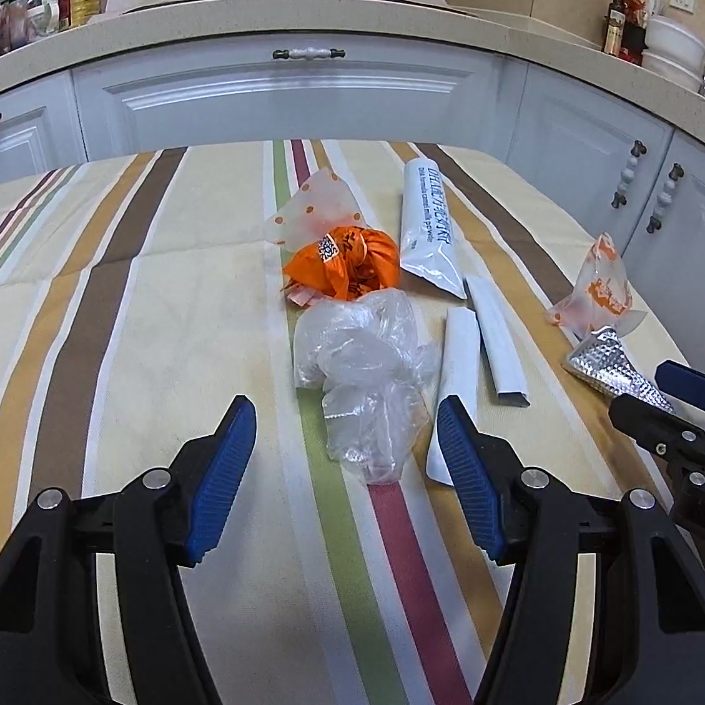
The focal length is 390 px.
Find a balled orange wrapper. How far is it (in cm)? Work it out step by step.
Position in the image: (354, 261)
Opposite edges: (288, 263), (399, 263)
Apparent size = 399 - 288 = 111 px
True size ~ 5.4 cm
Depth = focal length * true size / apparent size = 390 * 5.4 / 111 = 19.0 cm
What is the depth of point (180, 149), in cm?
37.5
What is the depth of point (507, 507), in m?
0.071
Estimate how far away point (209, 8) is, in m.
0.413
